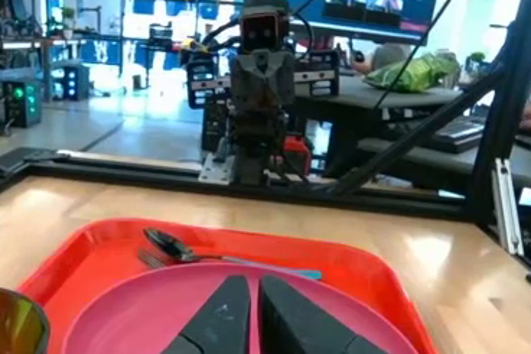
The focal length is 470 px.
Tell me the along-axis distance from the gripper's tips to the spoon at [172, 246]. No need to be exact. 0.40 m
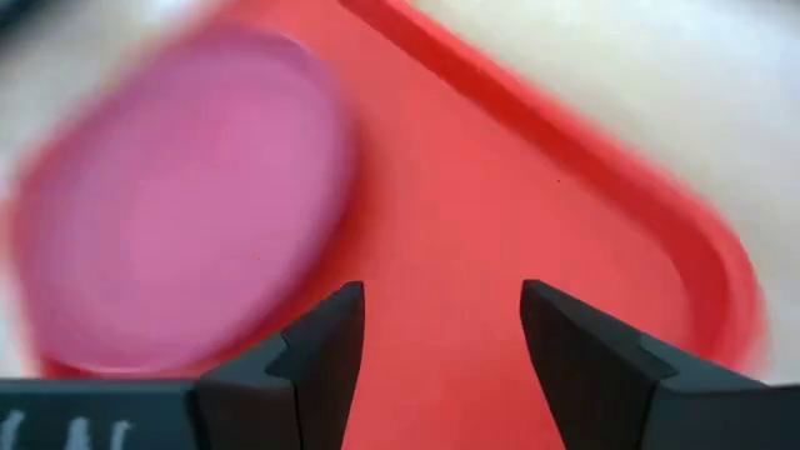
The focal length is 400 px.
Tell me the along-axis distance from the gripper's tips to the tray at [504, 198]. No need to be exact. 0.13 m
